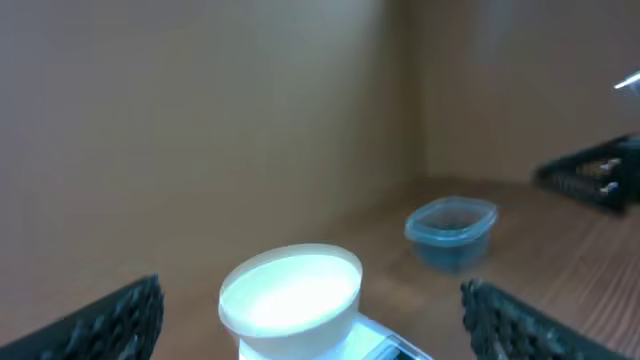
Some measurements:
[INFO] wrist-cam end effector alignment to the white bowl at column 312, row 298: 1.0 centimeters left and 20.3 centimeters down.
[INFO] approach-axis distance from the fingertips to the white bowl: 19.5 centimeters.
